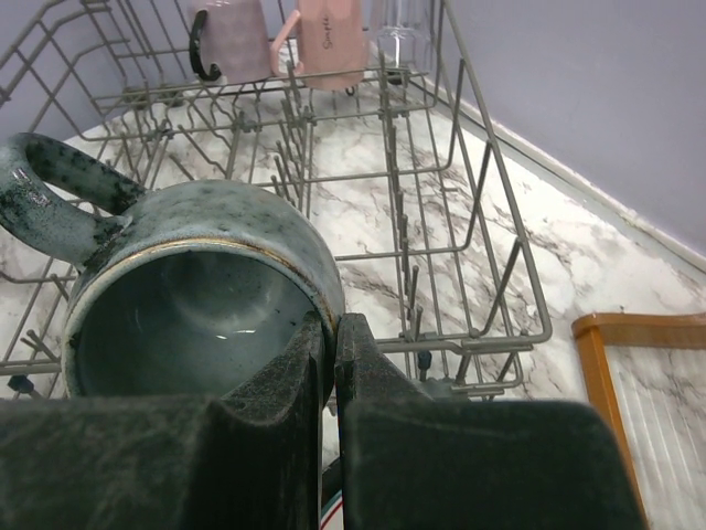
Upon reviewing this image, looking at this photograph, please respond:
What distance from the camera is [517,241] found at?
25.1 centimetres

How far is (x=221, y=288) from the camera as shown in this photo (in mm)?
184

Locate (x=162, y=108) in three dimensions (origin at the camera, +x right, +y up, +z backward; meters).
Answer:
(-0.274, 0.225, -0.614)

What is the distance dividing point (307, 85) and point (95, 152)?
309mm

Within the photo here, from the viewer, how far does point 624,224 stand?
45.6cm

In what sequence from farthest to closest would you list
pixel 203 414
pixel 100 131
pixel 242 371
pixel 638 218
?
pixel 100 131
pixel 638 218
pixel 242 371
pixel 203 414

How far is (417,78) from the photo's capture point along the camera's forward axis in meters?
0.556

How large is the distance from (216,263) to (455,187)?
1.234 ft

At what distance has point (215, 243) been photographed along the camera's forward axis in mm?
121

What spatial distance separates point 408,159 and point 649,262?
280 millimetres

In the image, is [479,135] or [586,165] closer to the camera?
[586,165]

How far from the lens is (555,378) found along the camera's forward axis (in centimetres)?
36.8

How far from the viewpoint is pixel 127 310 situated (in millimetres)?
157

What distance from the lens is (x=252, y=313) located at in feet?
0.613

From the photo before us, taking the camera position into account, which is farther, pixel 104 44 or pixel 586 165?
pixel 104 44

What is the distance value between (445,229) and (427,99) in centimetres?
21.1

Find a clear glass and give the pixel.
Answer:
[399,28]

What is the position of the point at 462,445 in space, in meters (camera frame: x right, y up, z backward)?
(0.008, -0.013, -0.032)
